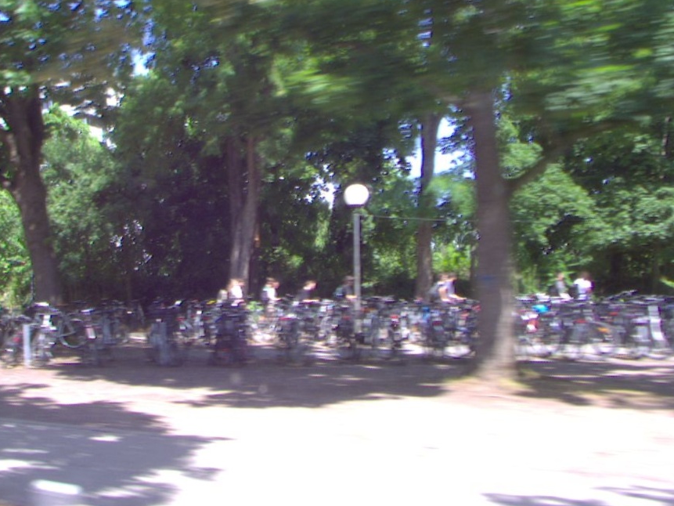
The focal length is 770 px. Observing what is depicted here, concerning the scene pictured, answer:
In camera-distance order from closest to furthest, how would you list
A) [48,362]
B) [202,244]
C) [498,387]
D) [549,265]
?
[498,387], [48,362], [202,244], [549,265]

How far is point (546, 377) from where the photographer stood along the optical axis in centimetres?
1198

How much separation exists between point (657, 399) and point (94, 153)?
2927 cm

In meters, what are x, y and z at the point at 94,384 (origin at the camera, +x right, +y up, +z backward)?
(-3.52, -1.83, -10.70)

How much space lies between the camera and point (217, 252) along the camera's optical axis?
32082 mm

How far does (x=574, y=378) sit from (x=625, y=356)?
4.31 meters

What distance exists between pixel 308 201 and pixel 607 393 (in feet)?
110

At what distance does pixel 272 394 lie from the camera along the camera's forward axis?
9.87 meters

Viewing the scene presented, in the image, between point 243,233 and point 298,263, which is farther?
point 298,263

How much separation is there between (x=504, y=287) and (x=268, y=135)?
379 cm

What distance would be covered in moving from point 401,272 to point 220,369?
946 inches

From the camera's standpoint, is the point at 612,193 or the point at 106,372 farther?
the point at 612,193

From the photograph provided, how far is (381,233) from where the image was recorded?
132ft

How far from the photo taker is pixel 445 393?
9.54 meters

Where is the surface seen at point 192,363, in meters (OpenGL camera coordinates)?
(-2.74, -2.00, -14.26)

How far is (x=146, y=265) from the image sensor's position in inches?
1411

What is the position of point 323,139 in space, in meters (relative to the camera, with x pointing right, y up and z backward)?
(-0.25, 1.69, -12.31)

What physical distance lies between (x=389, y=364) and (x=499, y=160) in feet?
17.3

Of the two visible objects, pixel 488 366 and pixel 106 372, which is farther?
pixel 106 372

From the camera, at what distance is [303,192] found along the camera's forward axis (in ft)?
141

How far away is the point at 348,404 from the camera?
29.7ft

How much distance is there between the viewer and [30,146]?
54.2 feet

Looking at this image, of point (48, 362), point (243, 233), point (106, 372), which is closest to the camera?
point (106, 372)
